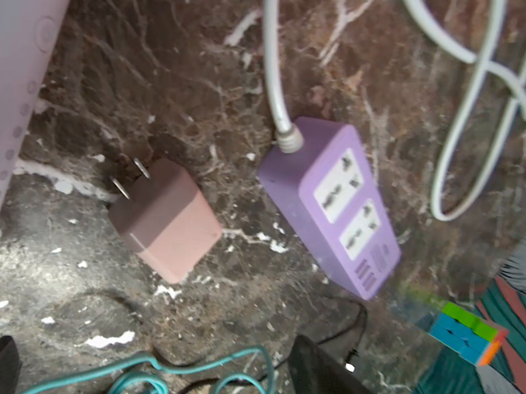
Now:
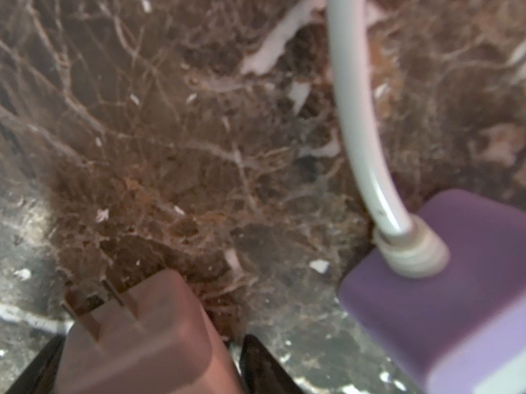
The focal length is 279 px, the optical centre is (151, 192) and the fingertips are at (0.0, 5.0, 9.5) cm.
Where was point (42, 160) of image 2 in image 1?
[123, 80]
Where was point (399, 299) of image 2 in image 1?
[285, 162]
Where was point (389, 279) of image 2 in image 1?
[280, 155]
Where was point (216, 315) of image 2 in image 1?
[202, 186]
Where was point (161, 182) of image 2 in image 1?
[183, 100]
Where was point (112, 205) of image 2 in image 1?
[157, 113]
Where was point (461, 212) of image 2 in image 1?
[307, 124]
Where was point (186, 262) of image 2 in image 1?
[191, 152]
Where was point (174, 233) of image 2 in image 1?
[187, 133]
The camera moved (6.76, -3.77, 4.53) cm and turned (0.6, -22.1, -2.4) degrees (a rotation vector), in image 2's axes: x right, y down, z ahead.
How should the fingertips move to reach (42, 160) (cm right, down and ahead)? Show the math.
Match in image 1: (123, 80)
Lens distortion: small
Corrected for the turn = (123, 80) rotated by (-0.6, 22.1, 2.4) degrees = (238, 80)
Disparity in x = 238 - 42 = 196 px
Pixels from centre = 238 - 151 = 87 px
Depth = (focal length * move right - pixels from centre * move ahead) / disparity = (279 * 6.76 - 87 * 4.53) / 196 = (1886.04 - 394.11) / 196 = 1491.93 / 196 = 7.6 cm
Right of the camera = (x - centre x) * depth / focal length = (42 - 151) * 7.6 / 279 = -3.0 cm
Down from the camera = (y - centre y) * depth / focal length = (160 - 192) * 7.6 / 279 = -0.9 cm
From the fingertips = (right, down, depth) - fingertips = (-3.0, -0.9, 7.6) - (0.0, 5.0, 9.5) = (-3.0, -5.9, -1.9) cm
Would the fingertips close on that exact spot? no
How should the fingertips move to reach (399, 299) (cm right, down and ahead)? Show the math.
Match in image 1: (285, 162)
Lens distortion: small
Corrected for the turn = (285, 162) rotated by (-0.6, 22.1, 2.4) degrees = (460, 166)
Disparity in y = 166 - 299 = -133 px
Pixels from centre = 166 - 192 = -26 px
Depth = (focal length * move down - pixels from centre * move ahead) / disparity = (279 * (-3.77) - (-26) * 4.53) / (-133) = (-1051.83 - (-117.78)) / (-133) = -934.05 / (-133) = 7.0 cm
Right of the camera: about 6.2 cm
Down from the camera: about 2.5 cm
From the fingertips = (right, down, depth) - fingertips = (6.2, 2.5, 7.0) - (0.0, 5.0, 9.5) = (6.2, -2.5, -2.5) cm
Would the fingertips close on that exact spot? no
